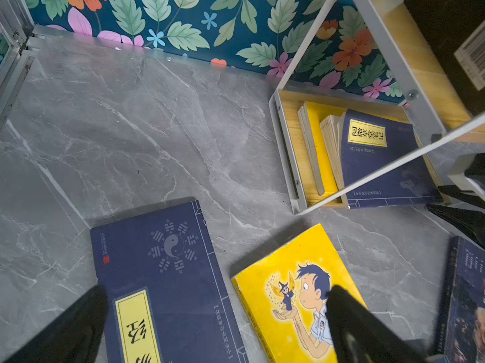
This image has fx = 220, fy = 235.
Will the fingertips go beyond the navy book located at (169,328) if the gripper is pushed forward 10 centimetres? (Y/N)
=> Y
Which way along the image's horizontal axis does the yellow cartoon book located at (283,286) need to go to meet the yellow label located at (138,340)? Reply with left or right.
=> Left
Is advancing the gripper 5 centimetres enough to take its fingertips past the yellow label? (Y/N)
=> N
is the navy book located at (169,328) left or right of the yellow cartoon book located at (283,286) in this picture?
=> Left
